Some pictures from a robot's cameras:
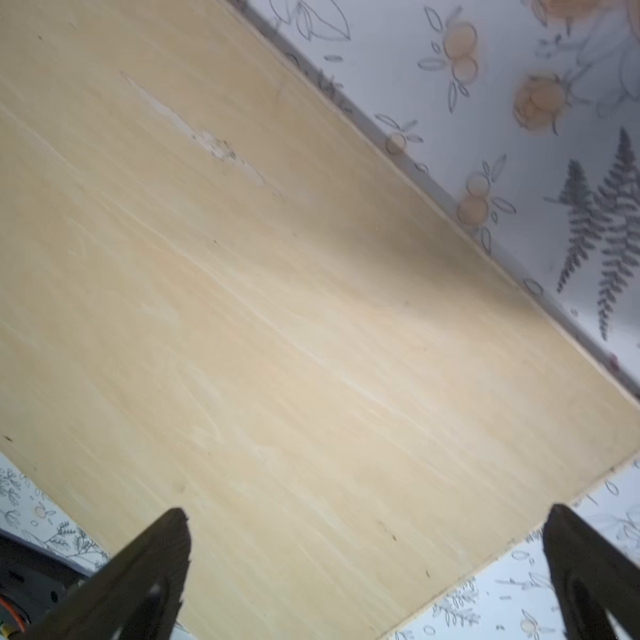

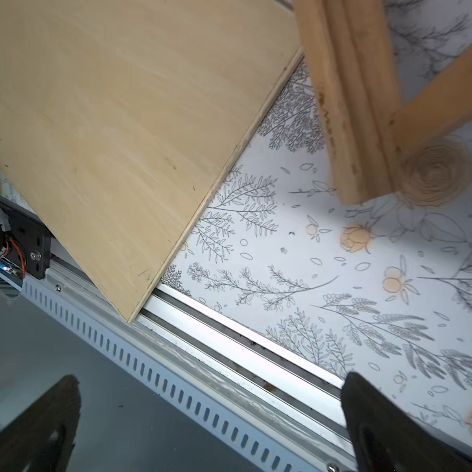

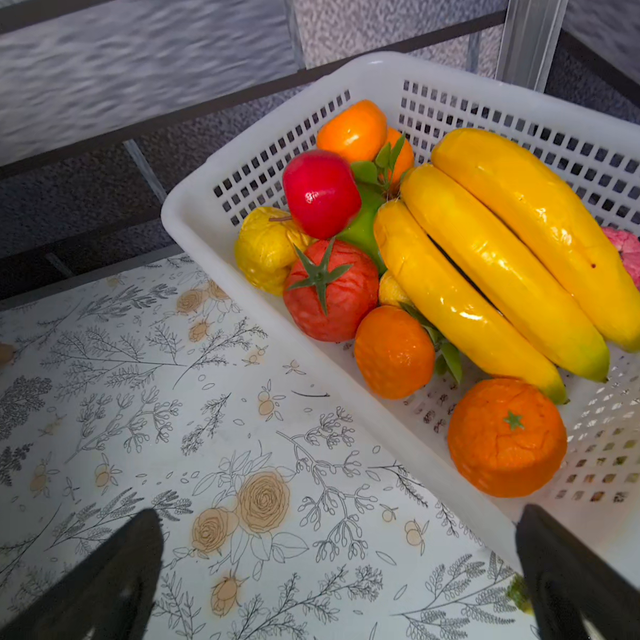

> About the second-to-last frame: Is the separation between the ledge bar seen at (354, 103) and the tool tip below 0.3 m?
yes
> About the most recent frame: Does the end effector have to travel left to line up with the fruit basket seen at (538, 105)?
no
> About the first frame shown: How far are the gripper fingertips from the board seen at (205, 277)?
It measures 0.141 m.
